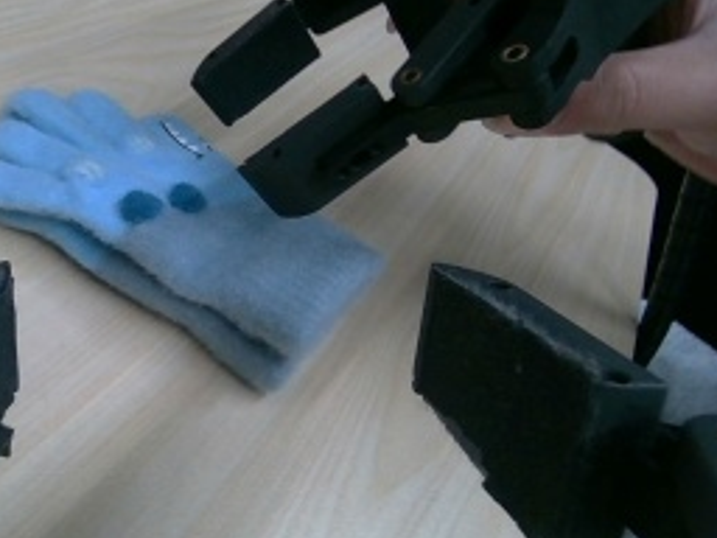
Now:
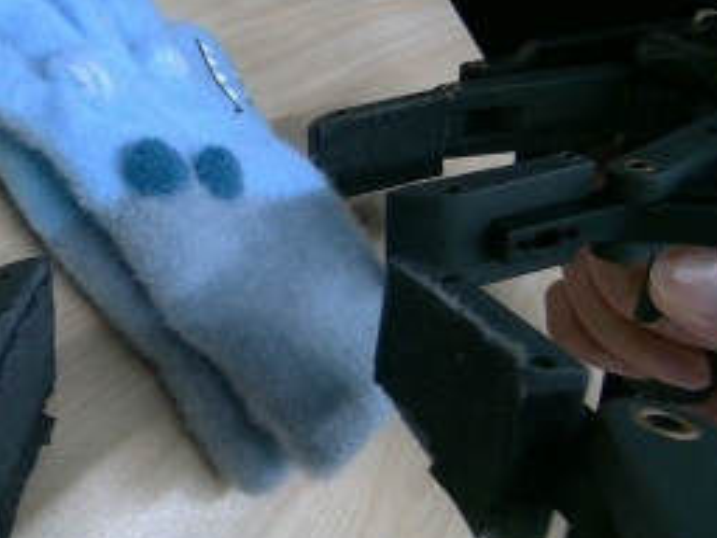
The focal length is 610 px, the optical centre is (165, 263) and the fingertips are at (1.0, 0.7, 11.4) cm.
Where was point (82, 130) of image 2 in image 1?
[92, 200]
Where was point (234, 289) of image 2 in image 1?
[216, 260]
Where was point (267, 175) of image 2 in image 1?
[226, 189]
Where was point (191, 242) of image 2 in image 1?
[177, 241]
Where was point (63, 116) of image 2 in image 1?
[79, 196]
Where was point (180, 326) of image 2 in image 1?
[183, 292]
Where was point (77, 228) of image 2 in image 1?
[109, 257]
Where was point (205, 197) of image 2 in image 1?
[179, 214]
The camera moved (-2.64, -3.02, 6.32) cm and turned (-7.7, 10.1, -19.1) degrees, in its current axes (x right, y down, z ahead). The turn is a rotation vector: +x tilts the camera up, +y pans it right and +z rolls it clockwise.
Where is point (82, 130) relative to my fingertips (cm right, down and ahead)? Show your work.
Same point in image 1: (92, 200)
Lens distortion: small
Without the rotation = (92, 200) rotated by (7.7, -10.1, 19.1) degrees = (19, 73)
Parallax in x = 19 − 82 = -63 px
Pixels from centre = 19 − 165 = -146 px
Depth = (focal length × move right − pixels from centre × move ahead) ÷ parallax = (610 × (-2.64) − (-146) × 6.32) ÷ (-63) = (-1610.4 − (-922.72)) ÷ (-63) = -687.68 ÷ (-63) = 10.9 cm
Right of the camera = (x − centre x) × depth ÷ focal length = (82 − 165) × 10.9 ÷ 610 = -1.5 cm
Down from the camera = (y − centre y) × depth ÷ focal length = (130 − 263) × 10.9 ÷ 610 = -2.4 cm
From the fingertips = (right, down, depth) − fingertips = (-1.5, -2.4, 10.9) − (1.0, 0.7, 11.4) = (-2.5, -3.1, -0.5) cm
Between the fingers? no
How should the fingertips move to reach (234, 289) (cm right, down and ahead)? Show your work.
Same point in image 1: (216, 260)
Lens distortion: small
Without the rotation = (216, 260) rotated by (7.7, -10.1, 19.1) degrees = (122, 178)
Parallax in x = 122 − 234 = -112 px
Pixels from centre = 122 − 165 = -43 px
Depth = (focal length × move right − pixels from centre × move ahead) ÷ parallax = (610 × (-2.64) − (-43) × 6.32) ÷ (-112) = (-1610.4 − (-271.76)) ÷ (-112) = -1338.64 ÷ (-112) = 12.0 cm
Right of the camera = (x − centre x) × depth ÷ focal length = (234 − 165) × 12.0 ÷ 610 = 1.4 cm
Down from the camera = (y − centre y) × depth ÷ focal length = (289 − 263) × 12.0 ÷ 610 = 0.5 cm
From the fingertips = (right, down, depth) − fingertips = (1.4, 0.5, 12.0) − (1.0, 0.7, 11.4) = (0.4, -0.2, 0.6) cm
Between the fingers? maybe
